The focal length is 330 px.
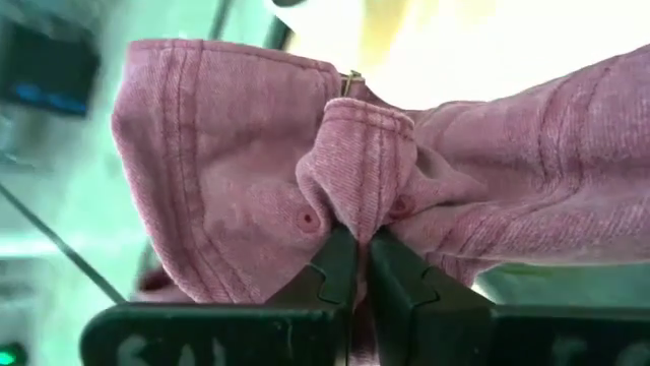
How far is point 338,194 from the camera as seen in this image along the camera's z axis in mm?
95

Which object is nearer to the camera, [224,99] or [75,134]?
[224,99]

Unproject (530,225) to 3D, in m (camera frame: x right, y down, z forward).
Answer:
(0.065, 0.012, 0.105)

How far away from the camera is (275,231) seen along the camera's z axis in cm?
11.1

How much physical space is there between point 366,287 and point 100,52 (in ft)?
10.496

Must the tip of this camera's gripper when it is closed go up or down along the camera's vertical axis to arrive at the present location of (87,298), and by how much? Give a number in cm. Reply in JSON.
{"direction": "down", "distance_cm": 76.5}

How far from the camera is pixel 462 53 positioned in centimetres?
33.4

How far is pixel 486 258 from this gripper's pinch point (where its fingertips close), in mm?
44

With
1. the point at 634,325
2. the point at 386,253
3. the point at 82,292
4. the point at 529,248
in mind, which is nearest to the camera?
the point at 634,325

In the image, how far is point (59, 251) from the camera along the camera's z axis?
98.70 inches

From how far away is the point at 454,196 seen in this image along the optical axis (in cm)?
11.0

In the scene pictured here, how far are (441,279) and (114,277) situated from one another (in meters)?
2.607

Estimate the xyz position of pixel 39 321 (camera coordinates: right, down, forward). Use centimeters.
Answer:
(-223.5, 104.6, 251.9)

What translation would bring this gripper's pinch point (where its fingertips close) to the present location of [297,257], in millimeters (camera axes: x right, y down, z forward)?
(-20, 5, 1)

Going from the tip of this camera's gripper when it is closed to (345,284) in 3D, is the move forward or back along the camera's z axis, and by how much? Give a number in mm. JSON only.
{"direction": "back", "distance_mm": 42}

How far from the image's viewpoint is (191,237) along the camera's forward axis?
0.117m

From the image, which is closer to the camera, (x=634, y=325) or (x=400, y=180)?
(x=634, y=325)

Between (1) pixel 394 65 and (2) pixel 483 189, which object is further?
(1) pixel 394 65

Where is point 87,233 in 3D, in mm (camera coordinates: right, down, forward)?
(-1743, 340, 2363)

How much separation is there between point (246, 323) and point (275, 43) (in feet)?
1.501

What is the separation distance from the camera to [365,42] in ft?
1.271

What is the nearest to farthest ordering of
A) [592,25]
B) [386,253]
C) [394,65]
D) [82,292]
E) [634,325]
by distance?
[634,325]
[386,253]
[592,25]
[394,65]
[82,292]

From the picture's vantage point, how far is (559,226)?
4.07 inches

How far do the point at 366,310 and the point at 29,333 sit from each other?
3.574 m

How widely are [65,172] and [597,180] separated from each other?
3.306 metres

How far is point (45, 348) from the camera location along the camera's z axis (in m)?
2.442

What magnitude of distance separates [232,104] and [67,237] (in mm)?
3105
